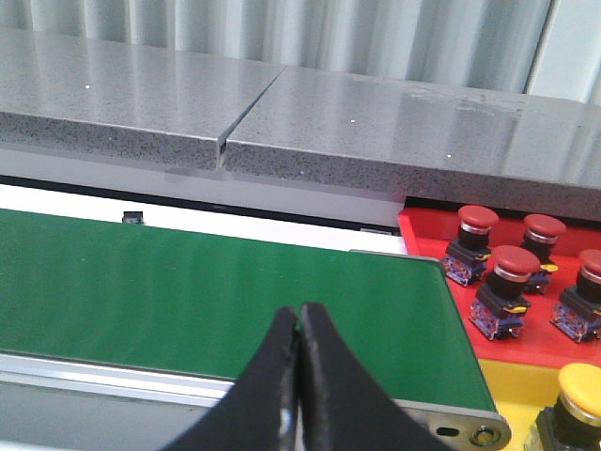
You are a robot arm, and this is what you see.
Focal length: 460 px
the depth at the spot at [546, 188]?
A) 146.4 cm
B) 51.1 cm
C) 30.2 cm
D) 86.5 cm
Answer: B)
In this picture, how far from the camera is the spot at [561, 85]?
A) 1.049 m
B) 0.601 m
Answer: A)
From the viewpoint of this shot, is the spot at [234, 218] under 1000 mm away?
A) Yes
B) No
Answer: A)
